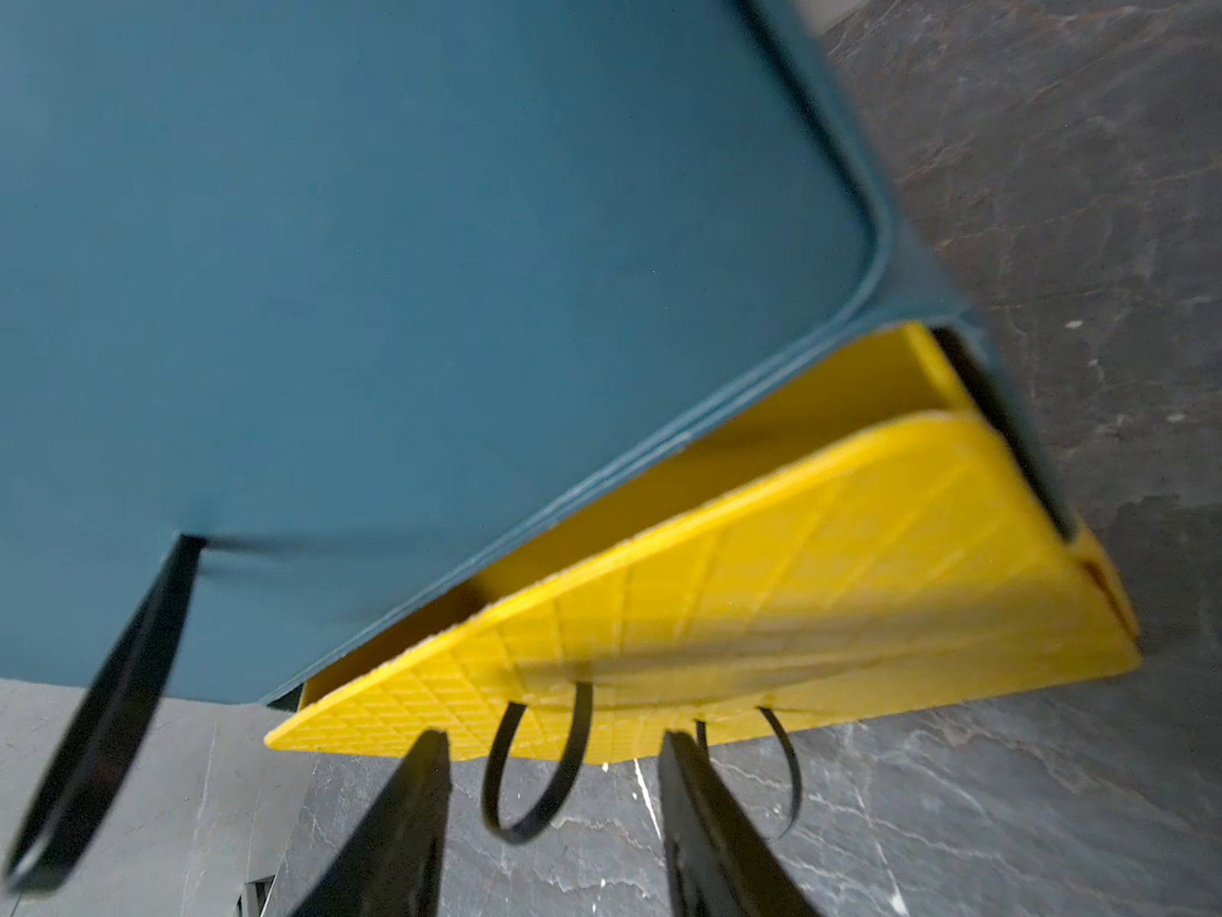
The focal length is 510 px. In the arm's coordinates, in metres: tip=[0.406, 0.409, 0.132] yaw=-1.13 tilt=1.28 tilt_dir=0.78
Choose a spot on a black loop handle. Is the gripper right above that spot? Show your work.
Black loop handle: pixel (767, 711)
Going straight down, the gripper lands at: (866, 812)
Gap right in the picture ≈ -0.004 m
Gap up in the picture ≈ 0.020 m
Picture right, in the arm's axes = (cos(yaw), sin(yaw)) = (cos(-1.13), sin(-1.13)) = (0.427, -0.904)
Picture up, in the arm's axes = (-sin(yaw), cos(yaw)) = (0.904, 0.427)
Move = gap right × picture right + gap up × picture up = -0.004 × (0.427, -0.904) + 0.020 × (0.904, 0.427) = (0.016, 0.012) m
New position = tip + move = (0.406, 0.409) + (0.016, 0.012) = (0.422, 0.421) m
Distance to move = √(0.016² + 0.012²) = 0.02000 m
Lined up (within 0.02 m)? 0.02000 ≥ 0.02, so no
